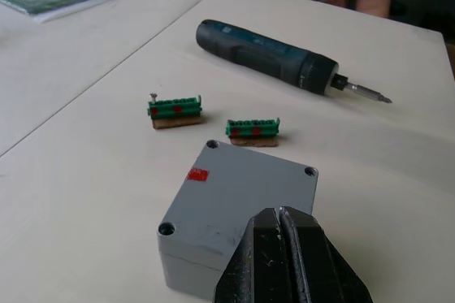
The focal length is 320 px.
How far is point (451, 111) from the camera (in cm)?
37.2
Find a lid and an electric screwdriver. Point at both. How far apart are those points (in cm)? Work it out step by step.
Lid: pixel (246, 191), depth ≈ 17.5 cm
Electric screwdriver: pixel (270, 53), depth ≈ 34.4 cm
Offset in the image plane ≈ 15.5 cm
Depth offset = 34.4 − 17.5 = 16.9 cm
Distance = √(offset in the image plane² + depth offset²) = √(15.5² + 16.9²) = 22.9 cm
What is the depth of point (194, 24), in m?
0.42
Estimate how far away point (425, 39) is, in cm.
51.2
